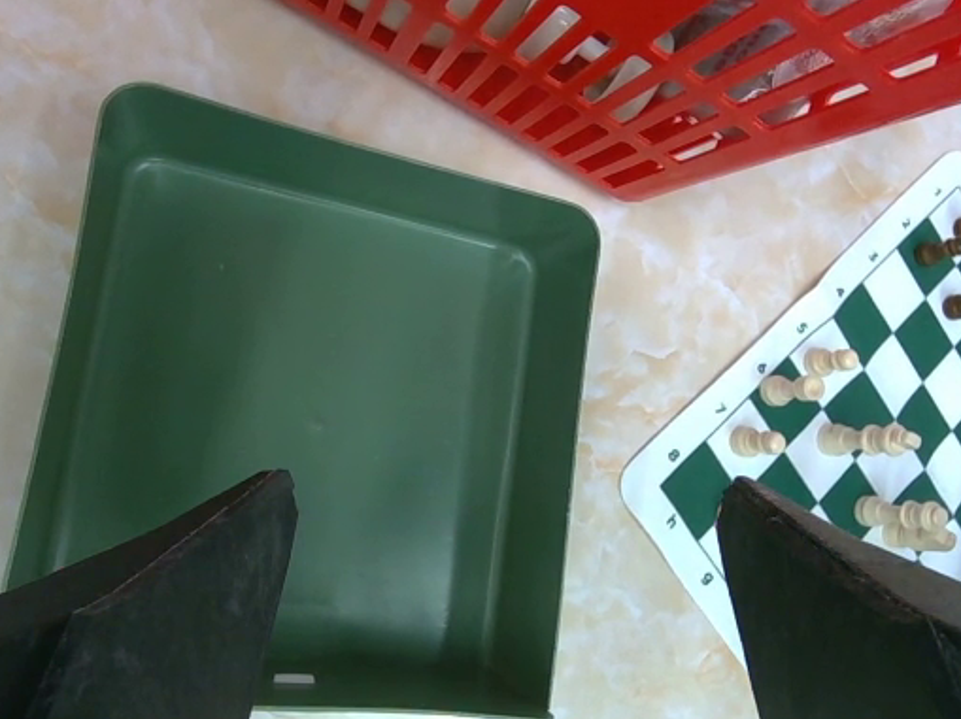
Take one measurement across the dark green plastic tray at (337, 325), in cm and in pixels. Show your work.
Actual span ≈ 20.1 cm
Edge pixels: (266, 706), (379, 154)
Span in the image = √((379 - 266)² + (706 - 154)²) = 563 px
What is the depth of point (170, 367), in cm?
28.8
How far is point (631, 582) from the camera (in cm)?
36.0
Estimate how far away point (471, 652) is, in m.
0.324
